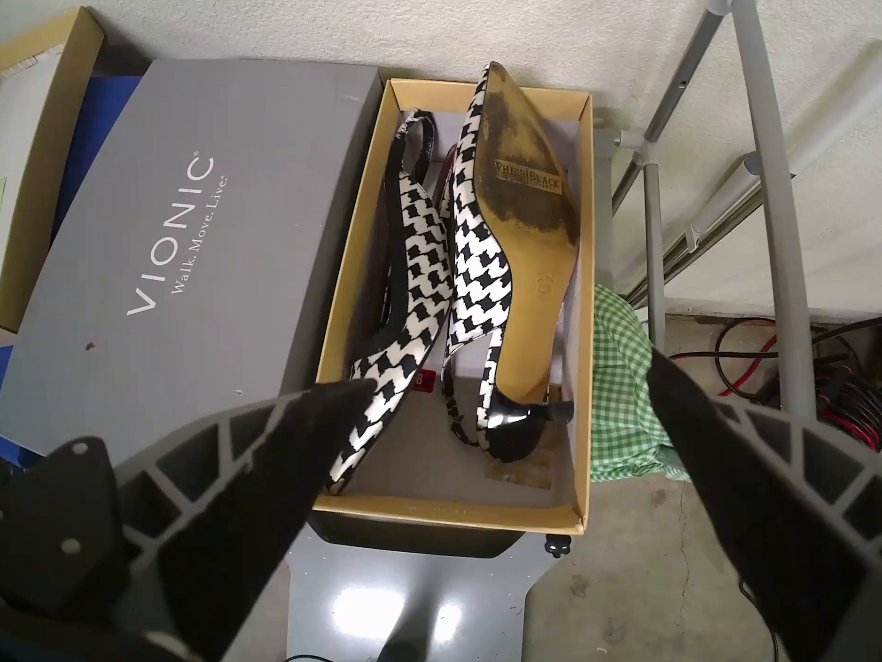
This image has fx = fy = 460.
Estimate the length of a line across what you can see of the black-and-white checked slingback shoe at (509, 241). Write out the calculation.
Actual size ≈ 25.3 cm
Edges: (507, 72), (513, 460)
Apparent size = √((513 - 507)² + (460 - 72)²) = 388 px
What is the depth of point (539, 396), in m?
0.30
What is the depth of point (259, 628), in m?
0.94
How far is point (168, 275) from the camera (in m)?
0.23
